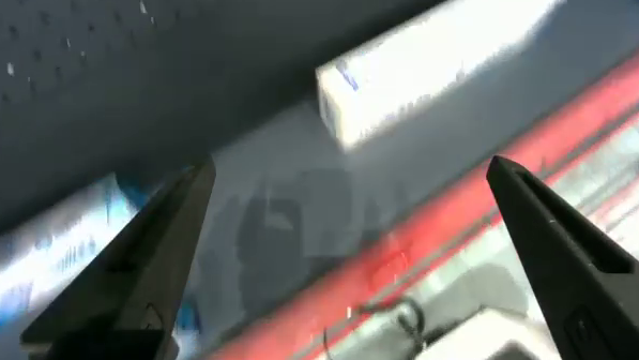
Operator: What's the range from the camera to the point at (56,173), in cm? Digits only.
Robot: 31.6
Operator: Tell me which of the point at (324,18) and the point seen at (435,57) sits nearer to the lens.
Robot: point seen at (435,57)
Operator: What's the as-the-crow-flies distance from the point at (497,144) to the point seen at (435,57), in cm? Digits only.
Robot: 8.9
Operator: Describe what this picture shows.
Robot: A blurry, tilted view past two black gripper fingers shows a white box on a dark grey shelf with a red front edge, with a blue and white package at the lower left.
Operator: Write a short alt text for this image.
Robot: Blurry view between two black gripper fingers of a white box on a dark surface with a red edge.
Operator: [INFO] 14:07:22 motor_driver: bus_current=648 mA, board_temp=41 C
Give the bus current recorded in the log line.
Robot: 648 mA
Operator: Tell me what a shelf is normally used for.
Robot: A shelf is normally used for storing or displaying things.
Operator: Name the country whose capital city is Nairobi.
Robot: Kenya
